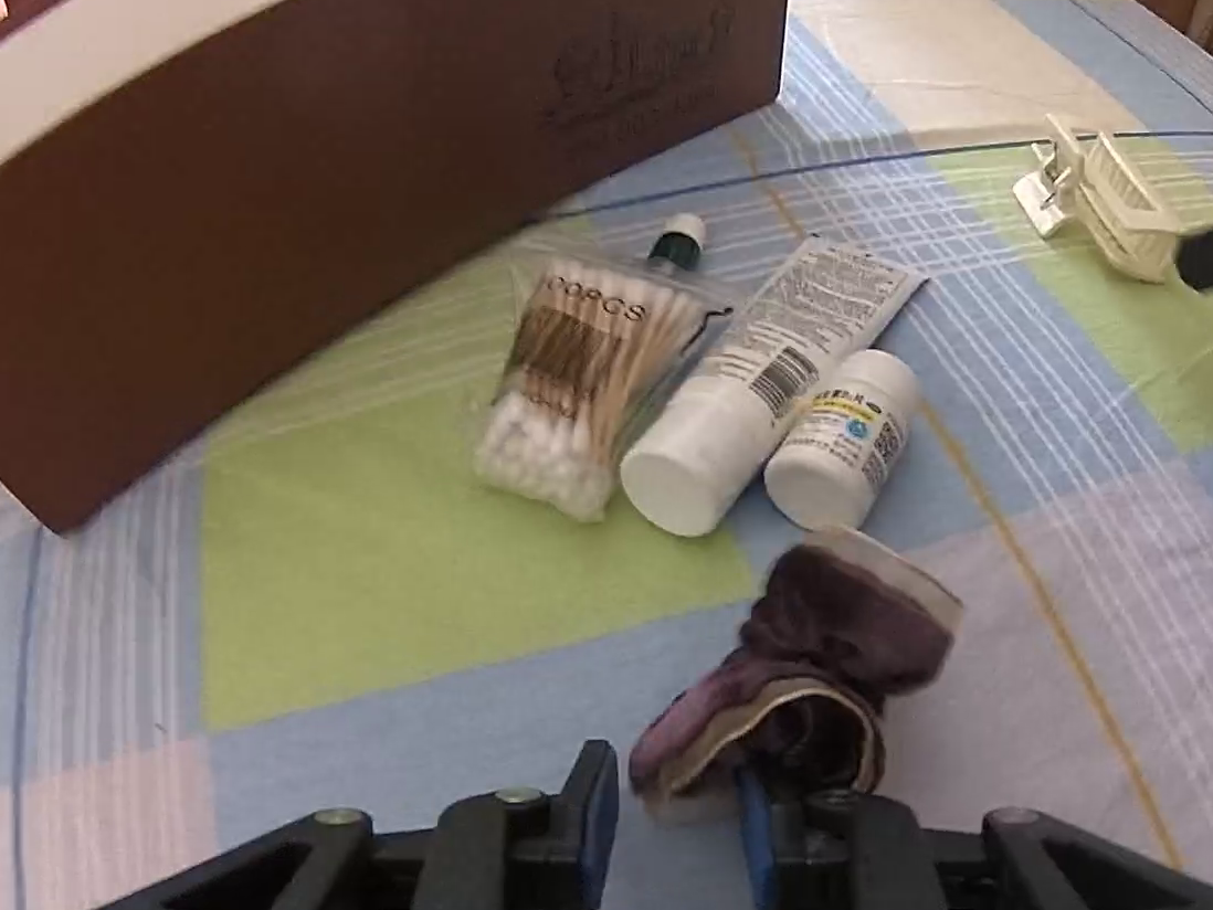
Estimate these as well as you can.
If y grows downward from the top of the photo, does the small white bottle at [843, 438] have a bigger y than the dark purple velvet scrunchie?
no
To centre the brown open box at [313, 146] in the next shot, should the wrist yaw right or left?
left
